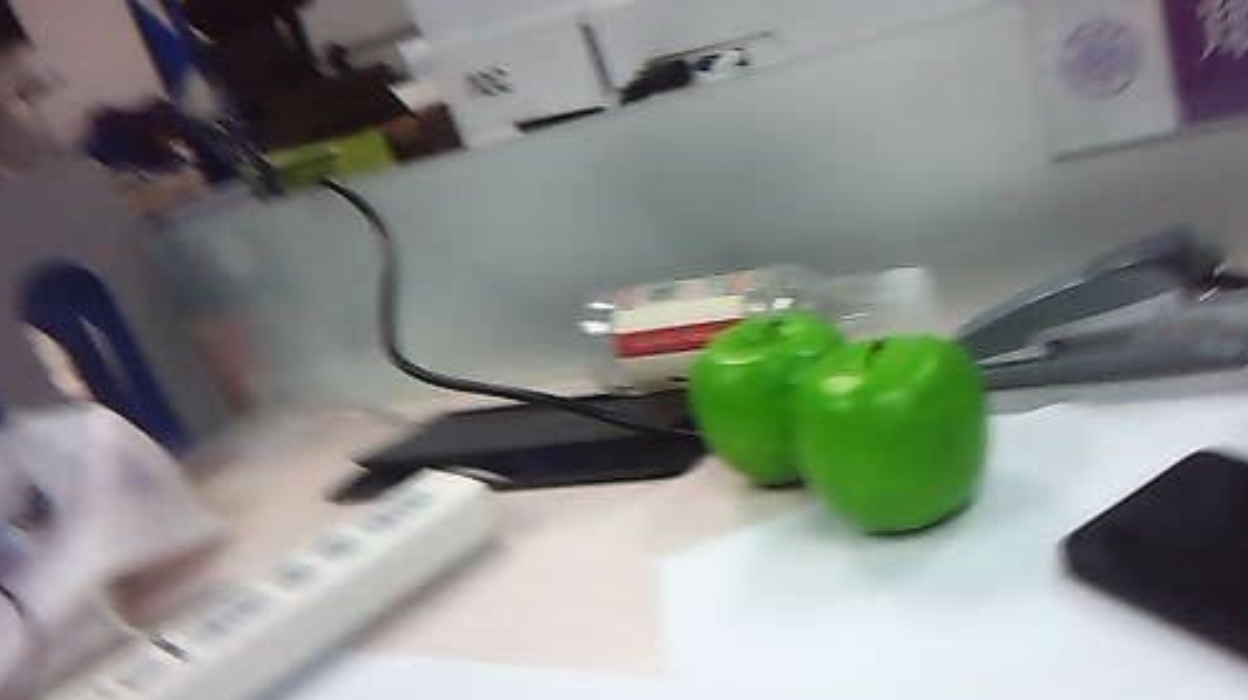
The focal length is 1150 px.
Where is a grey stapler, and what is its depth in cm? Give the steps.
Location: (1155, 309)
Endpoints: (1124, 248), (1124, 382)
Size in the image = 382 − 248 = 134 px
Actual size ≈ 6.0 cm
Depth = focal length × actual size ÷ size in the image = 1150 × 6.0 ÷ 134 = 51.5 cm
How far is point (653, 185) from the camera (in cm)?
68.5
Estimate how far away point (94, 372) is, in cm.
84.6
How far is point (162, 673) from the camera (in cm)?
48.5
